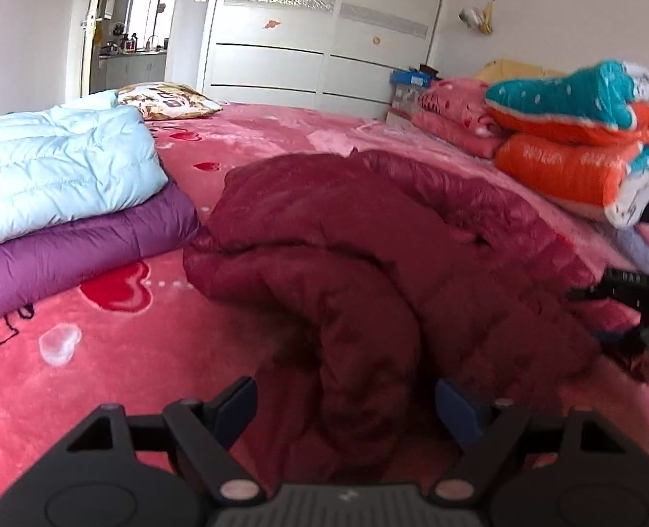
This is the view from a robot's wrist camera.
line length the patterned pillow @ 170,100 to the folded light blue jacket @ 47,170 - 32.4 inches
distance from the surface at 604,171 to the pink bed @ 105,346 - 38.9 inches
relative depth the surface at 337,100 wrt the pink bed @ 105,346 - 84.6 inches
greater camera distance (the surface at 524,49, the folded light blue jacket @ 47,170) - The surface at 524,49
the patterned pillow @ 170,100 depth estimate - 36.8 inches
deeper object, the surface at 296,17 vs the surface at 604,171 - The surface at 296,17
